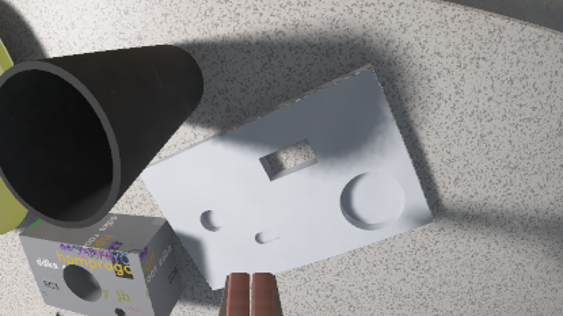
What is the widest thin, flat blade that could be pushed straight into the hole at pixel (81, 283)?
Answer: 3 cm.
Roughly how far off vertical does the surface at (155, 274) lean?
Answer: 0°.
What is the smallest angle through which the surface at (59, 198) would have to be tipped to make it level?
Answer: 85°.
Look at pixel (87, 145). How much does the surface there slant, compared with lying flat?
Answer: 85°.
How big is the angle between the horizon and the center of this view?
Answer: 66°.
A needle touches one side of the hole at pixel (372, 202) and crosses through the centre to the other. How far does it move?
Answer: 4 cm.
